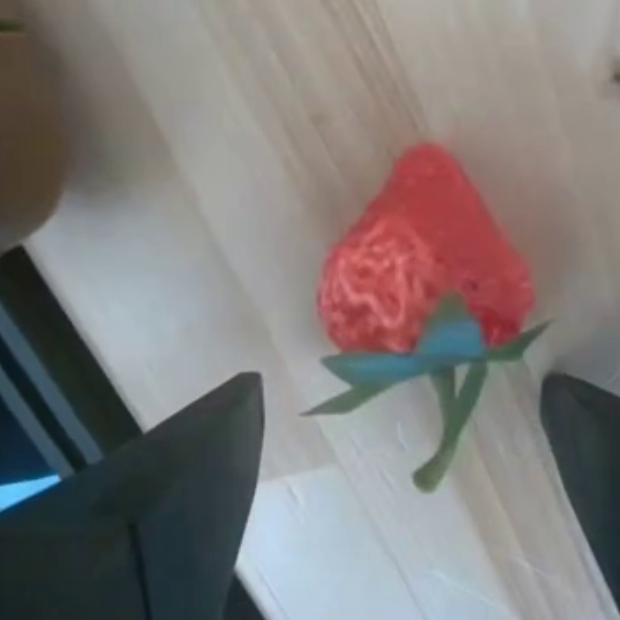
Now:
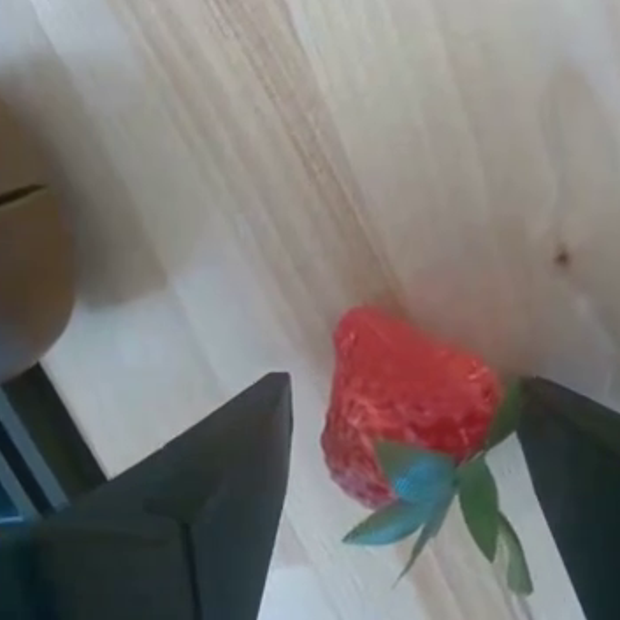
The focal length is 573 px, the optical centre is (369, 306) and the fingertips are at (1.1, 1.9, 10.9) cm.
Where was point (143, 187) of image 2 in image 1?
[131, 33]
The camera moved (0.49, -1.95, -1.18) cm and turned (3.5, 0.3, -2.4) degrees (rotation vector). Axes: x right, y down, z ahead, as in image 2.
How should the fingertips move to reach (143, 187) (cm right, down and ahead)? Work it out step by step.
Same point in image 1: (131, 33)
Lens distortion: small
Corrected for the turn = (131, 33) rotated by (-3.5, -0.3, 2.4) degrees = (145, 65)
Parallax in y = 65 - 187 = -122 px
Pixels from centre = 65 - 306 = -241 px
Depth = (focal length × move down - pixels from centre × move ahead) / parallax = (573 × (-1.95) - (-241) × (-1.18)) / (-122) = (-1117.35 - 284.38) / (-122) = -1401.73 / (-122) = 11.5 cm
Right of the camera = (x - centre x) × depth / focal length = (143 - 369) × 11.5 / 573 = -4.5 cm
Down from the camera = (y - centre y) × depth / focal length = (187 - 306) × 11.5 / 573 = -2.4 cm
From the fingertips = (right, down, depth) - fingertips = (-4.5, -2.4, 11.5) - (1.1, 1.9, 10.9) = (-5.6, -4.3, 0.6) cm
Is that point where the fingertips would close? no
